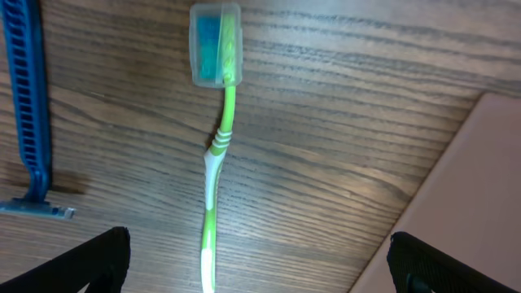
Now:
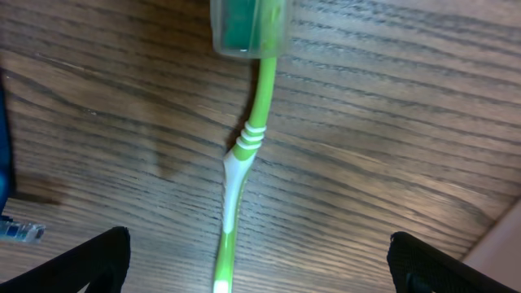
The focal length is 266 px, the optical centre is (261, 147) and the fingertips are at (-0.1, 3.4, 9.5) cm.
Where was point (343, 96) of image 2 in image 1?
[286, 108]
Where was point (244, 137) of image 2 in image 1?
[217, 139]
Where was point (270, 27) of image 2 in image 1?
[228, 67]
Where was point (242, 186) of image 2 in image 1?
[218, 175]
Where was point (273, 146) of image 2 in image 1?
[239, 145]
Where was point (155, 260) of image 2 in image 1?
[155, 236]
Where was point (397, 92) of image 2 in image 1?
[324, 104]
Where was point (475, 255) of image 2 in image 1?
[401, 224]
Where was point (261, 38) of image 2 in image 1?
[223, 75]
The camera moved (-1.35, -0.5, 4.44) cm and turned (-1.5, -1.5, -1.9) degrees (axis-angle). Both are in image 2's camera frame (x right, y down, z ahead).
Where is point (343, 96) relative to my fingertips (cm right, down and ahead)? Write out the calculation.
Same point in image 1: (286, 108)
Lens distortion: small
With the camera's turn undone = (286, 108) rotated by (1.5, 1.5, 1.9) degrees = (295, 102)
Parallax in x = 295 - 343 = -48 px
Pixels from centre = 295 - 261 = 34 px
Depth = (focal length * move right - pixels from centre * move ahead) / parallax = (266 * (-1.35) - 34 * 4.44) / (-48) = (-359.1 - 150.96) / (-48) = -510.06 / (-48) = 10.6 cm
Right of the camera = (x - centre x) * depth / focal length = (343 - 261) * 10.6 / 266 = 3.3 cm
Down from the camera = (y - centre y) * depth / focal length = (96 - 147) * 10.6 / 266 = -2.0 cm
Offset = (right, down, depth) - fingertips = (3.3, -2.0, 10.6) - (-0.1, 3.4, 9.5) = (3.4, -5.4, 1.1) cm
Would the fingertips close on that exact spot? no
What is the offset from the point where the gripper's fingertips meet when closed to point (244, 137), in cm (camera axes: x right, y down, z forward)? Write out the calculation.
Same point in image 1: (217, 139)
Lens distortion: small
With the camera's turn undone = (217, 139) rotated by (1.5, 1.5, 1.9) degrees = (224, 131)
Parallax in x = 224 - 244 = -20 px
Pixels from centre = 224 - 261 = -37 px
Depth = (focal length * move right - pixels from centre * move ahead) / parallax = (266 * (-1.35) - (-37) * 4.44) / (-20) = (-359.1 - (-164.28)) / (-20) = -194.82 / (-20) = 9.7 cm
Right of the camera = (x - centre x) * depth / focal length = (244 - 261) * 9.7 / 266 = -0.6 cm
Down from the camera = (y - centre y) * depth / focal length = (137 - 147) * 9.7 / 266 = -0.4 cm
Offset = (right, down, depth) - fingertips = (-0.6, -0.4, 9.7) - (-0.1, 3.4, 9.5) = (-0.5, -3.8, 0.2) cm
Would the fingertips close on that exact spot? no
